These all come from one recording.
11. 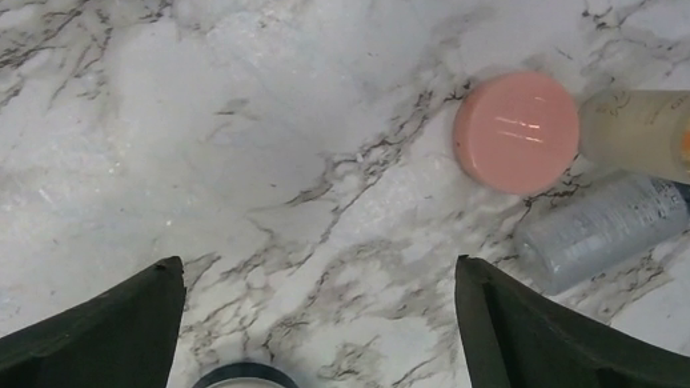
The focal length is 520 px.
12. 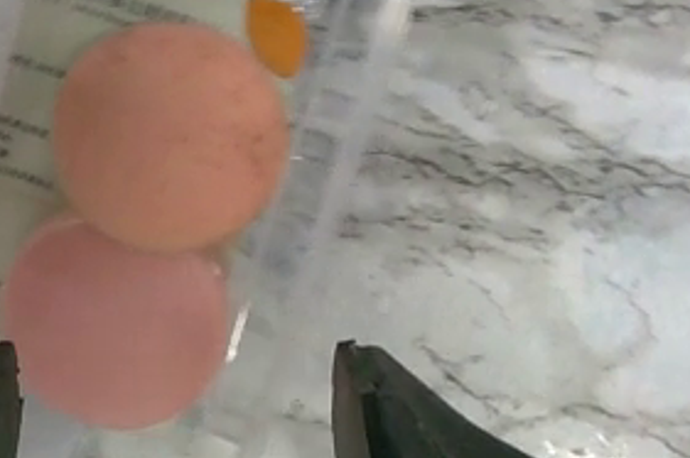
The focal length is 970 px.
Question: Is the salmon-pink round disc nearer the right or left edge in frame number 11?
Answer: right

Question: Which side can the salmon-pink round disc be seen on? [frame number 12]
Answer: left

